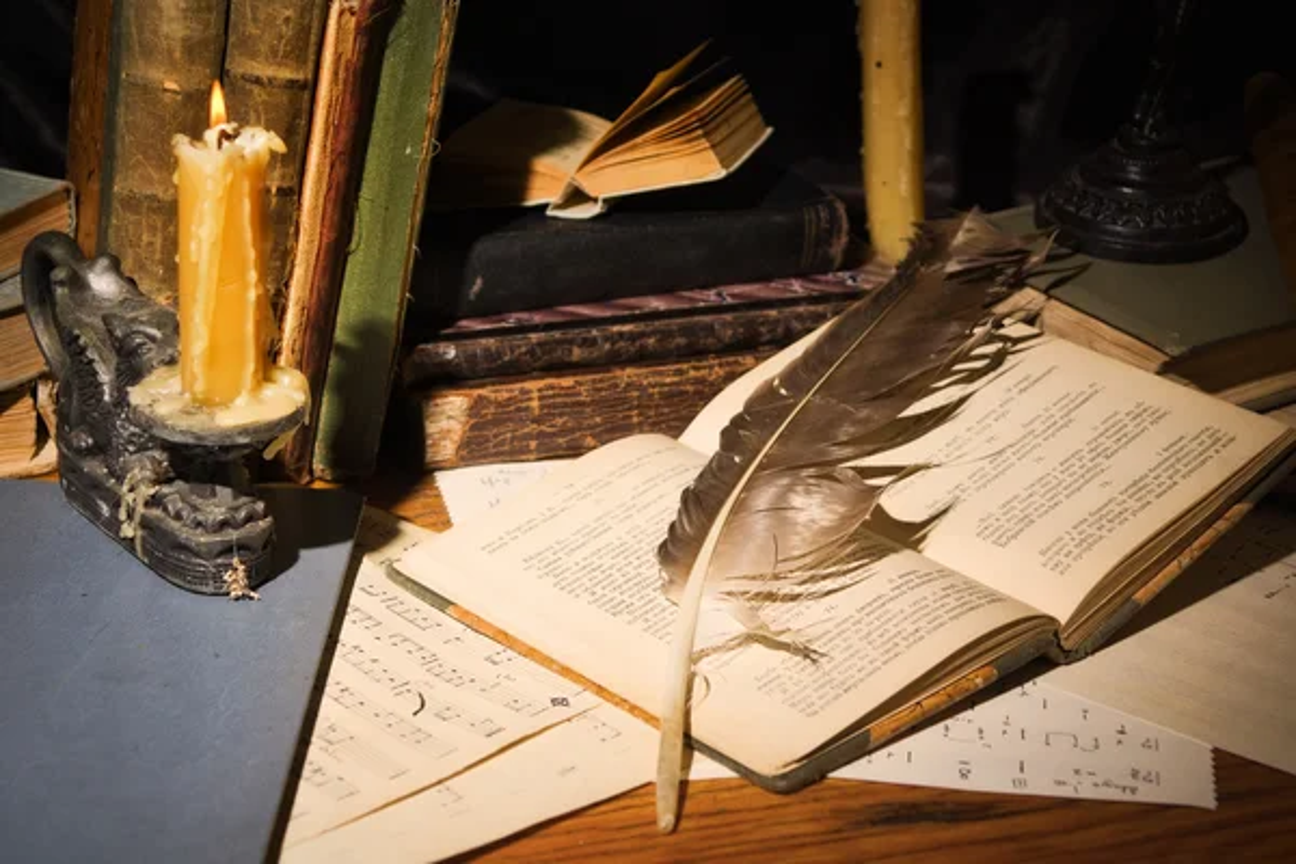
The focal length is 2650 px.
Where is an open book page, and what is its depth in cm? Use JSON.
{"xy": [625, 612], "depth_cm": 87.6}
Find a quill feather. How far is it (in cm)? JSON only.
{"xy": [817, 446], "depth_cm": 91.3}
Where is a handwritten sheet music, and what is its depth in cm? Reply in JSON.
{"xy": [1040, 754], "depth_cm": 85.3}
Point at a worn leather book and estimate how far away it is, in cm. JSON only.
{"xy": [636, 329], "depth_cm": 100.5}
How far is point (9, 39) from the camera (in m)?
1.096
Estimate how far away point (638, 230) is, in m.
1.013
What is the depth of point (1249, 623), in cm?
92.1
